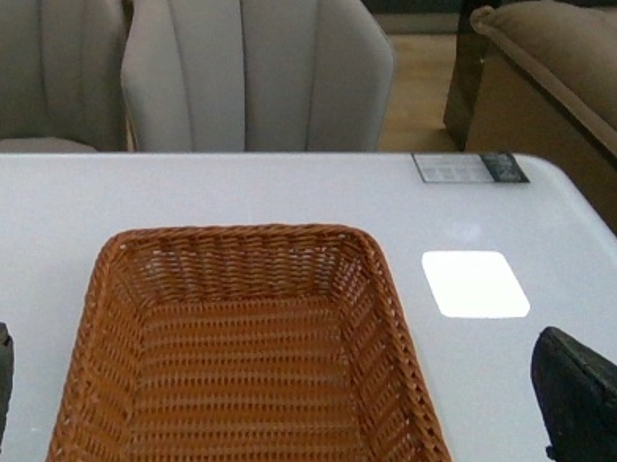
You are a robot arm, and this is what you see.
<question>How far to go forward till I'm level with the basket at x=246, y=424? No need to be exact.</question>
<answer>about 25 centimeters</answer>
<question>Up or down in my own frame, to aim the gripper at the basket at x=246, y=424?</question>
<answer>down</answer>
